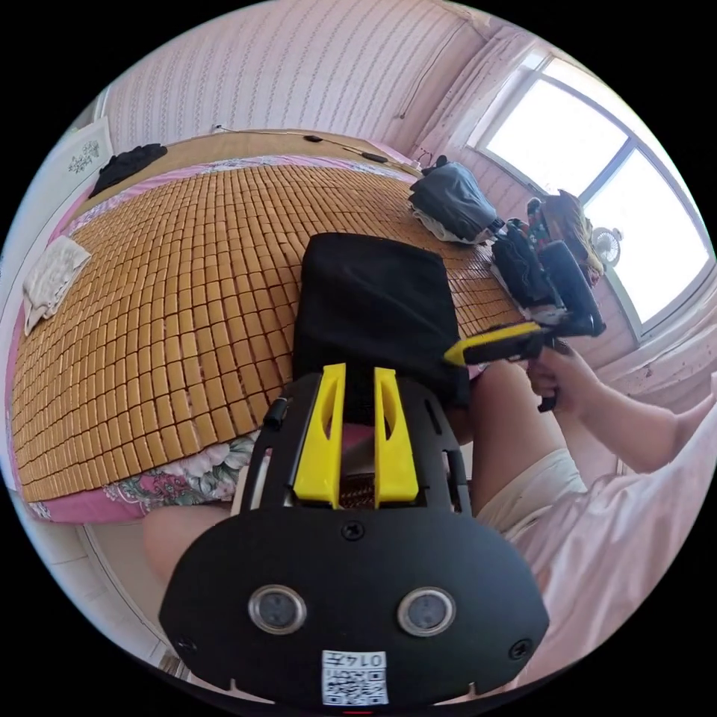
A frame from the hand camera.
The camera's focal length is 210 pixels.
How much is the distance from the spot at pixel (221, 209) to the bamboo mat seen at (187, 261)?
About 23.3 centimetres
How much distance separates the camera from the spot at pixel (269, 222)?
About 45.1 centimetres
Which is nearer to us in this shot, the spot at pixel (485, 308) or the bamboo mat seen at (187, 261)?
The bamboo mat seen at (187, 261)
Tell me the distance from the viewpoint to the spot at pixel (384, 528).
About 4.6 centimetres
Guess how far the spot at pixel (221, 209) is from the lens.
About 41.8 centimetres
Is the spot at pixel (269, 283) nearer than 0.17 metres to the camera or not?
No
